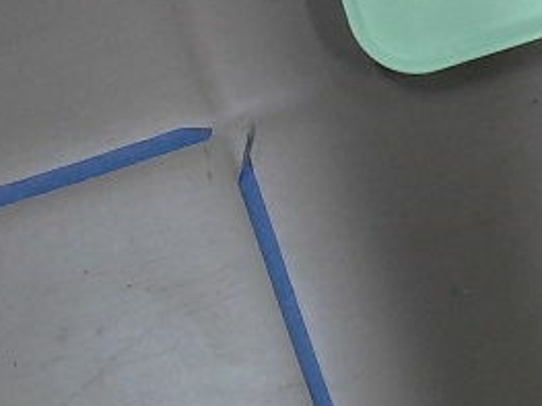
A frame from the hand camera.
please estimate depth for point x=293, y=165 About 0.510 m
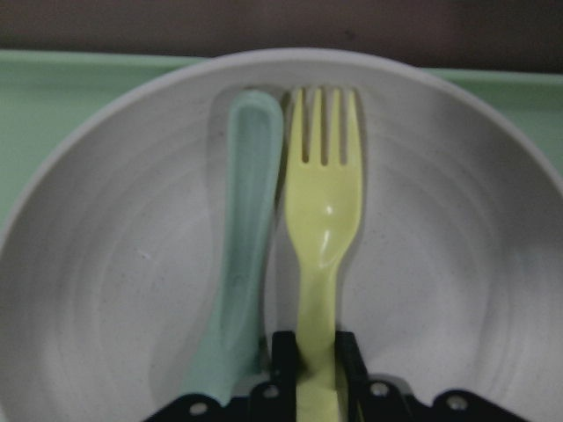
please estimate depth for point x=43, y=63 About 0.131 m
